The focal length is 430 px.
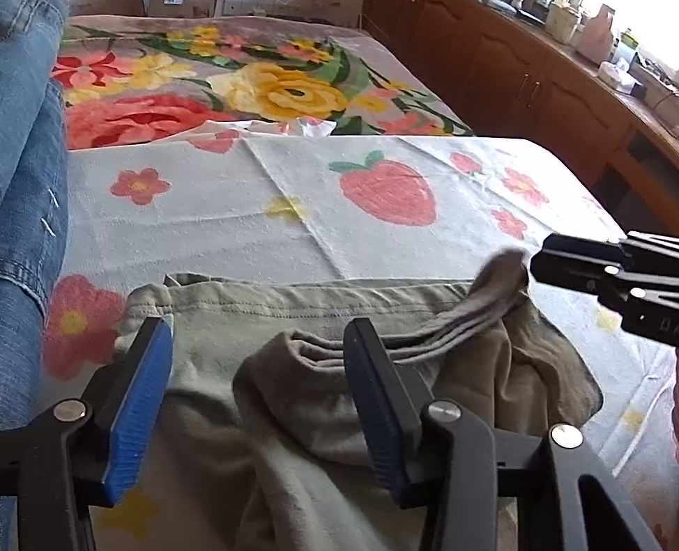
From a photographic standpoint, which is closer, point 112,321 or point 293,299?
point 112,321

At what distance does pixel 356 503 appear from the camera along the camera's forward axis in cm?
13.6

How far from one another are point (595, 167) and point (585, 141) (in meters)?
0.09

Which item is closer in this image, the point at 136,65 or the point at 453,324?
the point at 453,324

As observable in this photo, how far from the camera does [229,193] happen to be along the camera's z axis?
0.26m

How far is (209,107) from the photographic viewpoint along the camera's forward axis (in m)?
0.70

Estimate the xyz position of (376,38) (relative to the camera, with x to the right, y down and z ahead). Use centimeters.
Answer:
(23.1, -119.3, 198.0)

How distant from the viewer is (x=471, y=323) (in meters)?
0.18

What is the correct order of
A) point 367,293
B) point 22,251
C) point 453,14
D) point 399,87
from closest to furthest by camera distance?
point 22,251, point 367,293, point 399,87, point 453,14

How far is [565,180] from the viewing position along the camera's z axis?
42.8 cm

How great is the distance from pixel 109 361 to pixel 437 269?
0.20 metres

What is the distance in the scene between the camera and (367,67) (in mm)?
1124

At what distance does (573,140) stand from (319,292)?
140.1 cm

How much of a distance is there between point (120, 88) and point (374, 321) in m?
0.73

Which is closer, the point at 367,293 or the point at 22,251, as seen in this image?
the point at 22,251

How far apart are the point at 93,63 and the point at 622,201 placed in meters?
1.73

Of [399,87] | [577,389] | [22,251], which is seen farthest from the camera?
[399,87]

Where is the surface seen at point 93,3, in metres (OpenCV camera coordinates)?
(-1.017, -1.172, 1.366)

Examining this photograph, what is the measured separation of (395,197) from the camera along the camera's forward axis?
0.31 meters

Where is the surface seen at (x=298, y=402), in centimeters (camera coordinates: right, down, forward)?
(-1.3, 4.4, 14.5)

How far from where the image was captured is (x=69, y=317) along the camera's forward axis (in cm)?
17.4

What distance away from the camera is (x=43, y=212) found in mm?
161

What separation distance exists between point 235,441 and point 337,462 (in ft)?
0.13
